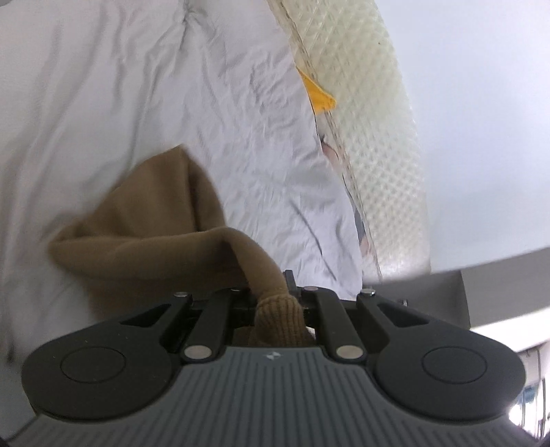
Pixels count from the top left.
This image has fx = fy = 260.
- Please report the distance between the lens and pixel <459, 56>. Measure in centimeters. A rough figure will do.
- 81cm
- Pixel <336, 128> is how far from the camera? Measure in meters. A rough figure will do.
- 1.14m
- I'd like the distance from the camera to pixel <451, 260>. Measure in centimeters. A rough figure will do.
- 156cm
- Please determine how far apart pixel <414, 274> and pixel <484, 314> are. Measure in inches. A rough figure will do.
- 24in
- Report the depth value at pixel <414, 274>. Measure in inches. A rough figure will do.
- 64in
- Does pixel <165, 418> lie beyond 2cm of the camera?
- yes
